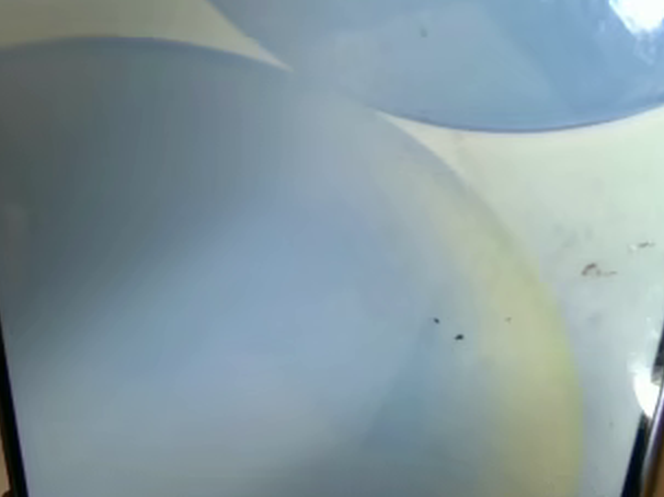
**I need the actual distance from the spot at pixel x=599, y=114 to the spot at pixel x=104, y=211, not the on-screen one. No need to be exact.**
50mm.

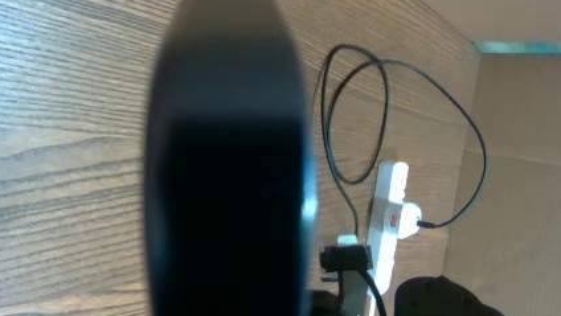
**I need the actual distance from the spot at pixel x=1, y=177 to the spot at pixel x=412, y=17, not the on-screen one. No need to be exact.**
613mm.

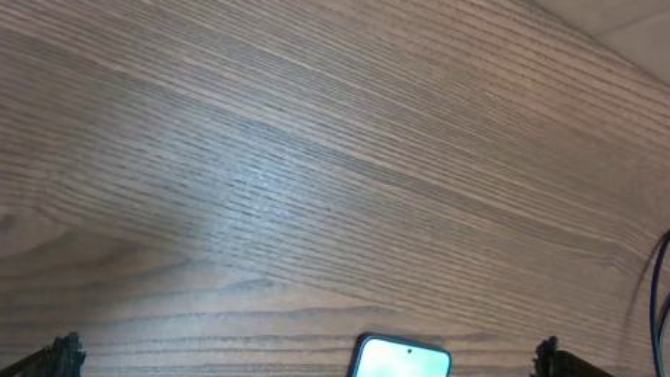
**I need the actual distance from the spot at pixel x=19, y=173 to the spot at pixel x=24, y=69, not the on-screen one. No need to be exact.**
55mm.

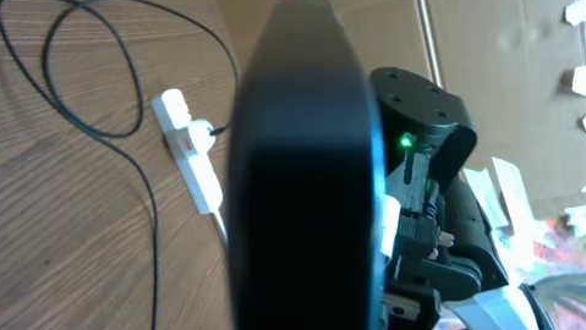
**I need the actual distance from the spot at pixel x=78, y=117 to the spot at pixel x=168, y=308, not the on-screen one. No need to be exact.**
271mm.

